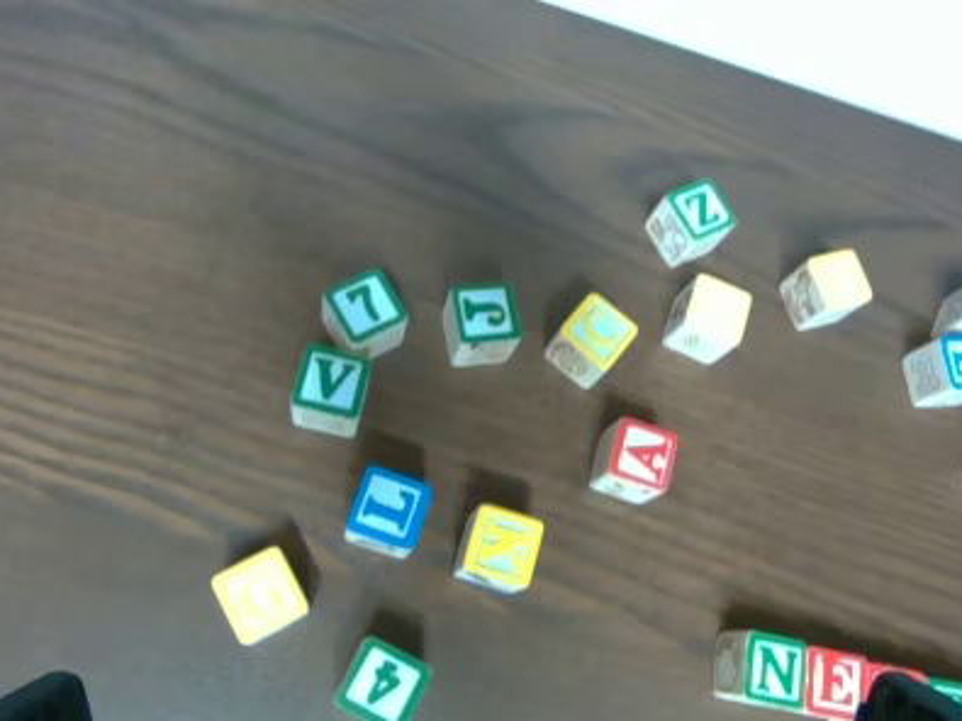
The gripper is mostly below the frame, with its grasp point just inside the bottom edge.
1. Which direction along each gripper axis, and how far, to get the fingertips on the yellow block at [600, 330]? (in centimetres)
6.3cm right, 4.8cm down and 29.4cm forward
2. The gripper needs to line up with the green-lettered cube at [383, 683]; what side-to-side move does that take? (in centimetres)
3.4cm left
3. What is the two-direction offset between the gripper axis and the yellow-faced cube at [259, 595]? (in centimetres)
8.5cm left and 12.6cm down
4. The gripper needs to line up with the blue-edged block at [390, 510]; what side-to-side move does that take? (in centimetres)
3.3cm left
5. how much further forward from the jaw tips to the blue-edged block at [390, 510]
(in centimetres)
about 22.1cm
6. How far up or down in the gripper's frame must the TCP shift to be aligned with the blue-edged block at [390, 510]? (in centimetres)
10.4cm down
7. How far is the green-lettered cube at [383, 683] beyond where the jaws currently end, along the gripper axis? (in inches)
about 6.8in
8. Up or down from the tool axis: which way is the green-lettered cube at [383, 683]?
down
